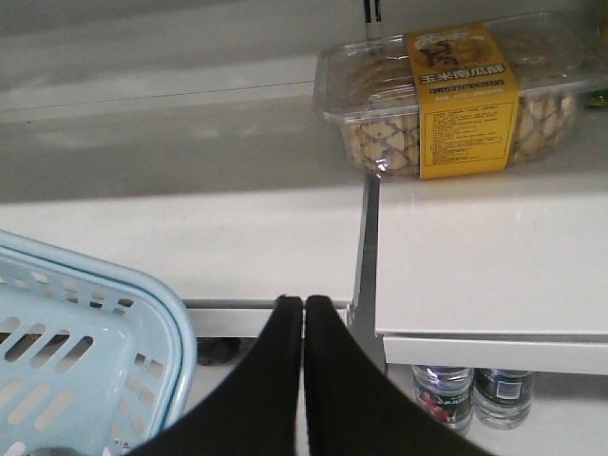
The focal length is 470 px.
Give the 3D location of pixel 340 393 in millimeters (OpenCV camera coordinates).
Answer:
(5, 28, 74)

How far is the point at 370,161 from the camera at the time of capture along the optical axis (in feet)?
1.384

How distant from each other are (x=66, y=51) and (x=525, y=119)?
1.943 feet

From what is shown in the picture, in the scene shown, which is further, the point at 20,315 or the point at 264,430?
the point at 20,315

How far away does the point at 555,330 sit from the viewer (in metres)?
0.287

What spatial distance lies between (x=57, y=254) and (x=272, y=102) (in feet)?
1.259

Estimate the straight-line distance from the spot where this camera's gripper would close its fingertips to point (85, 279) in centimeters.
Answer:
19.9

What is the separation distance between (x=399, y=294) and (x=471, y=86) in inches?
6.64

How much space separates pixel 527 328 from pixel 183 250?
0.911 feet

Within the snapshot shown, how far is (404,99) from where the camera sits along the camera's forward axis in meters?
0.367

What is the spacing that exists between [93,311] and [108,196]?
0.757 ft

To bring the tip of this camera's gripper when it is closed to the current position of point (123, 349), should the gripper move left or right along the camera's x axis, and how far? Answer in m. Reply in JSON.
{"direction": "left", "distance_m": 0.121}

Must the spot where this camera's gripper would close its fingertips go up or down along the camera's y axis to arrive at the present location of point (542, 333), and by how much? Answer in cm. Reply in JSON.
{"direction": "down", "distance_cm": 4.2}

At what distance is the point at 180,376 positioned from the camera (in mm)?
235

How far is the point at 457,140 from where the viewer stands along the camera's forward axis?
380mm

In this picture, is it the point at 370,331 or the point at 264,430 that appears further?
the point at 370,331

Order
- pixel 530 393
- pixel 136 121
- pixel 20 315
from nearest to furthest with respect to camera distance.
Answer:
pixel 20 315 → pixel 530 393 → pixel 136 121

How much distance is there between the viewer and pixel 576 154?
1.305 feet

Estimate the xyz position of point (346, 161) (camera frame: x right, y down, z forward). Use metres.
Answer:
(0.040, -0.054, 0.466)

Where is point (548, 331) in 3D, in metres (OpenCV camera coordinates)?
(0.147, 0.071, 0.288)

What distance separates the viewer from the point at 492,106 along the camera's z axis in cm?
35.6

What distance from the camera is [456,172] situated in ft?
1.337

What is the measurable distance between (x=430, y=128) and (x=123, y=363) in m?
0.284

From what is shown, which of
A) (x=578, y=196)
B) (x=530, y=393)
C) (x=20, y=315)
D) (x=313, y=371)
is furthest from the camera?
(x=530, y=393)

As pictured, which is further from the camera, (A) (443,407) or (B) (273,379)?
(A) (443,407)

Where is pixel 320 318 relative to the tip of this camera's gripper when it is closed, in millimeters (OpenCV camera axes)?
(3, -8, -19)

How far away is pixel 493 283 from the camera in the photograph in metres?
0.320
